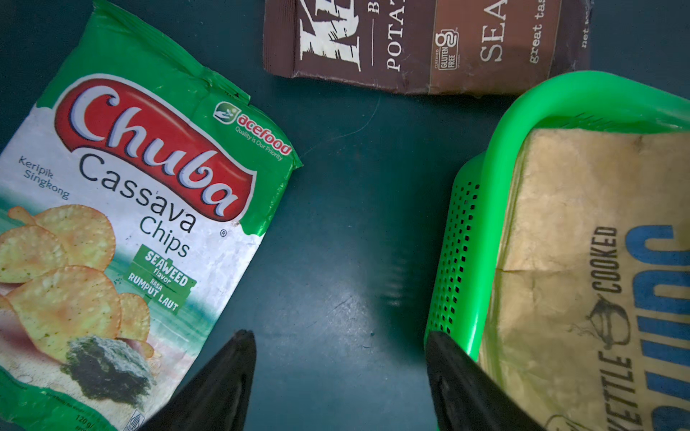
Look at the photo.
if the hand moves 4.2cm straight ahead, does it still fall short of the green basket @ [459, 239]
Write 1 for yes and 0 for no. 1
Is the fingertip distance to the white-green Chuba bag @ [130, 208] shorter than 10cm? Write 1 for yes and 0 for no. 0
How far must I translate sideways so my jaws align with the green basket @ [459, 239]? 8.6cm to the right
